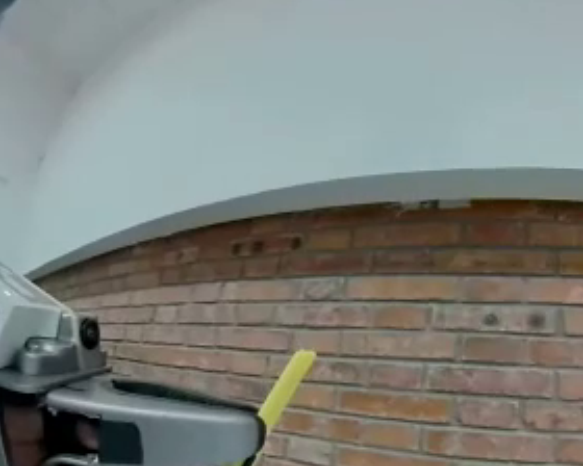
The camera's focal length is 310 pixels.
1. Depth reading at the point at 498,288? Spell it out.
fifty centimetres
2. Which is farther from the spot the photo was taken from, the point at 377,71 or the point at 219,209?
the point at 219,209
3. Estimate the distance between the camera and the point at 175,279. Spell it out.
one hundred eight centimetres
